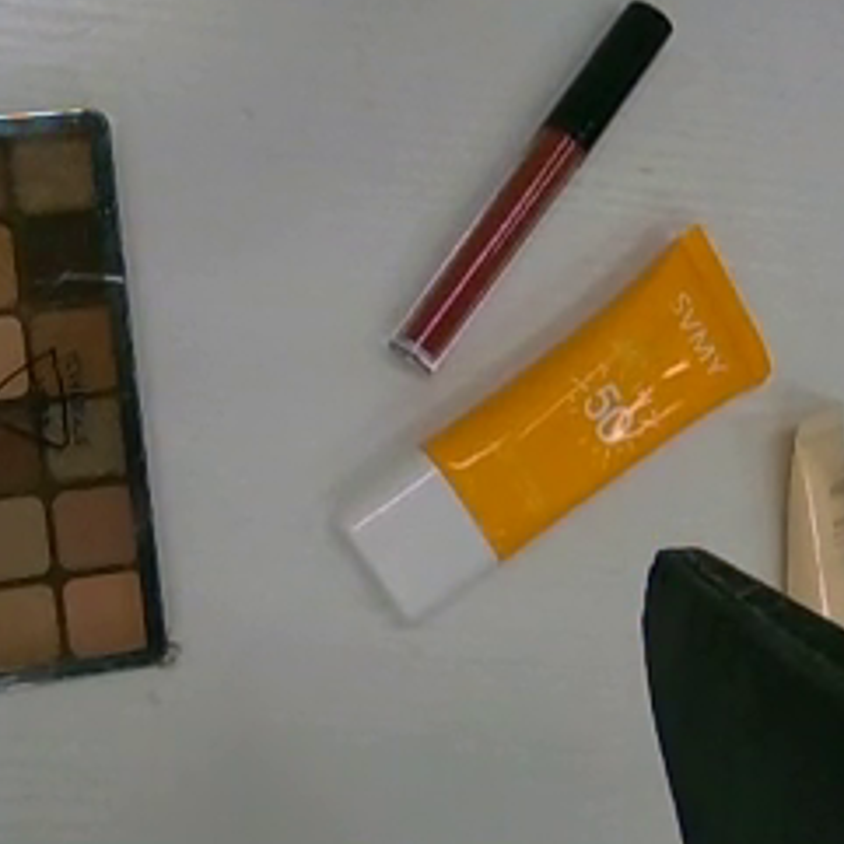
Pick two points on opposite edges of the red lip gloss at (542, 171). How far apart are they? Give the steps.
Physical size ≈ 10.3 cm
Opposite edges: (408, 360), (656, 12)
Size in pixels = √((656 - 408)² + (360 - 12)²) = 427 px
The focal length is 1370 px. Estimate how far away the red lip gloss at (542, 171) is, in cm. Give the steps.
Depth = focal length · physical size / size in pixels = 1370 · 10.3 / 427 = 33.0 cm
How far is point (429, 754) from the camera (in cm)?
34.8
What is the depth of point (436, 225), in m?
0.334
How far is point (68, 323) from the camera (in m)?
0.315
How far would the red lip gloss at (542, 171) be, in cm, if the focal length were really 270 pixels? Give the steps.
Depth = focal length · physical size / size in pixels = 270 · 10.3 / 427 = 6.5 cm
